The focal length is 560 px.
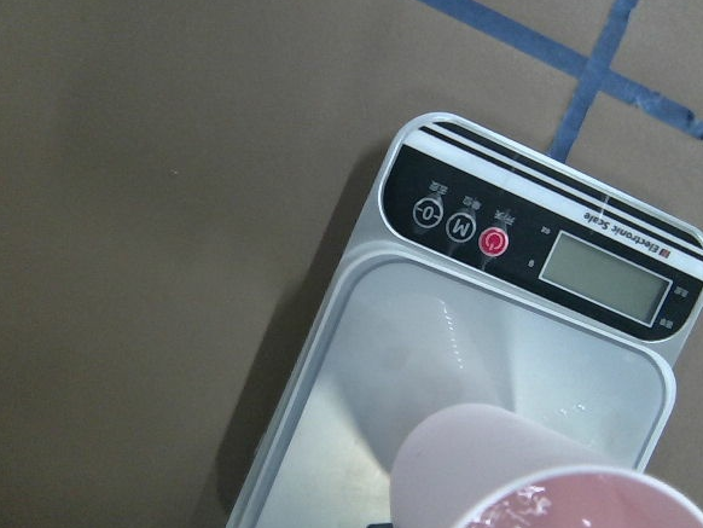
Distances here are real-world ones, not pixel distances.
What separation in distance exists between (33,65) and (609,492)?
26.3 centimetres

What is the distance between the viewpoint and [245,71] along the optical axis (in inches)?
8.90

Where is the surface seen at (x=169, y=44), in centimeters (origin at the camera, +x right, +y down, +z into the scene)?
(-7.2, -8.7, 22.3)

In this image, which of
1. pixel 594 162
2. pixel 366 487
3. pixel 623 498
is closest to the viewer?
pixel 623 498

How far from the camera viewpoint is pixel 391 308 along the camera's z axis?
0.692 ft

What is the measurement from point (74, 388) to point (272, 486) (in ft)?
0.311

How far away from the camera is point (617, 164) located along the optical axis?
242mm

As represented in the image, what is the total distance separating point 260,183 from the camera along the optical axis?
0.762 feet

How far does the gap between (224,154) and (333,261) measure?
6.3cm

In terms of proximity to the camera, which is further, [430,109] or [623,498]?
[430,109]

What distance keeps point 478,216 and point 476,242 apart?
1.0 centimetres

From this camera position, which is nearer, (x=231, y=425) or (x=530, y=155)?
(x=530, y=155)

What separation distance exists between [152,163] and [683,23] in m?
0.231

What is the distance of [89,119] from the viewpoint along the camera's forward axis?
224 millimetres

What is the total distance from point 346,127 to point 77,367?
15.0cm

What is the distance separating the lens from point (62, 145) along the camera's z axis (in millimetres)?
225

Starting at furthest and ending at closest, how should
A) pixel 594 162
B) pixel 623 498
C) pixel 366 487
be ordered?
1. pixel 594 162
2. pixel 366 487
3. pixel 623 498

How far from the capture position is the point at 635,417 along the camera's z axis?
0.226m

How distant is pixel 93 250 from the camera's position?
231 millimetres

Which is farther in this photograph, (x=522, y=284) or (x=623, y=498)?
(x=522, y=284)

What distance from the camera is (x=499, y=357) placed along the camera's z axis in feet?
0.714

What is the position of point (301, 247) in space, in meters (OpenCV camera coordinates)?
(-0.021, -0.007, 0.237)

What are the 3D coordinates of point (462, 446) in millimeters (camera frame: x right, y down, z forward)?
(36, 59, 182)
